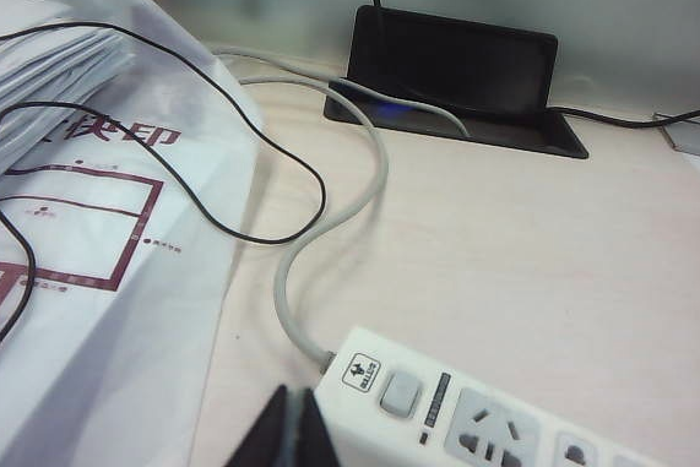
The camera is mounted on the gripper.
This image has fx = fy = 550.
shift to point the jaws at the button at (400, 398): Right 30 mm; down 115 mm.
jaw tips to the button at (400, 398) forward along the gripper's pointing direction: 93 mm.
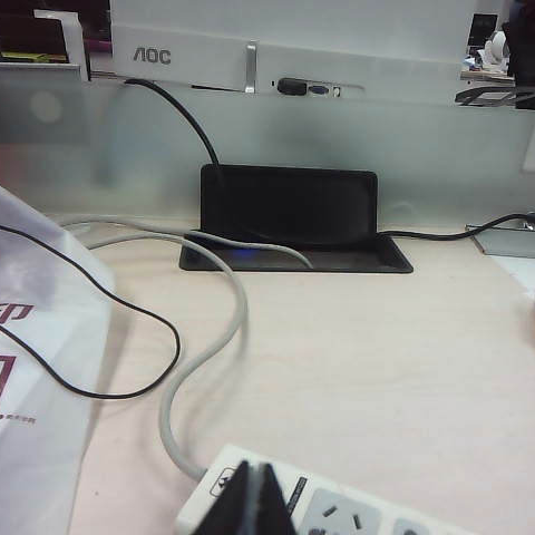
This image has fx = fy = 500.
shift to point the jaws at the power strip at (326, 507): Right 19 mm; down 142 mm.
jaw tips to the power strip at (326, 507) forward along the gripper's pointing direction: 95 mm.
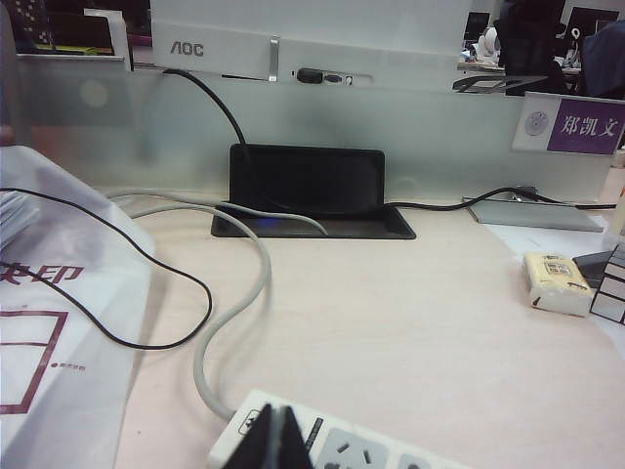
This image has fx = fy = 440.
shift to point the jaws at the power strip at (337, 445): Right 18 mm; down 141 mm.
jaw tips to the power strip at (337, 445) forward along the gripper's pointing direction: 95 mm.
